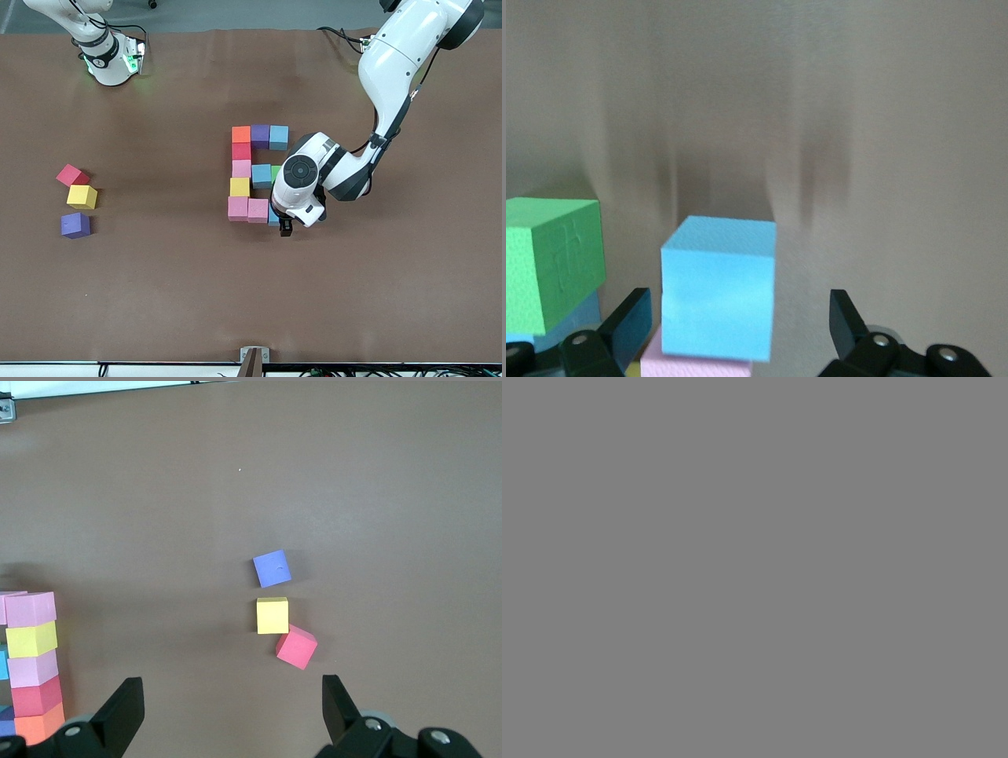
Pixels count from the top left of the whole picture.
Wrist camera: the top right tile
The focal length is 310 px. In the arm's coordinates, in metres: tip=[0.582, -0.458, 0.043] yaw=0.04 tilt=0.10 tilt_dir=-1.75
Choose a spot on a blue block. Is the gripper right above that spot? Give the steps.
Blue block: pixel (719, 287)
Spot straight below the gripper: (740, 306)
Error right in the image ≈ -0.008 m
Error up in the image ≈ 0.019 m
Image right, in the arm's axes = (cos(yaw), sin(yaw)) = (cos(0.04), sin(0.04)) = (0.999, 0.040)
Image up, in the arm's axes = (-sin(yaw), cos(yaw)) = (-0.040, 0.999)
Move = error right · image right + error up · image up = -0.008 · (0.999, 0.040) + 0.019 · (-0.040, 0.999) = (-0.009, 0.019) m
New position = tip + move = (0.582, -0.458) + (-0.009, 0.019) = (0.573, -0.439) m
Distance to move = √((-0.009)² + 0.019²) = 0.021 m
Lined up (within 0.02 m)? 0.021 ≥ 0.02, so no
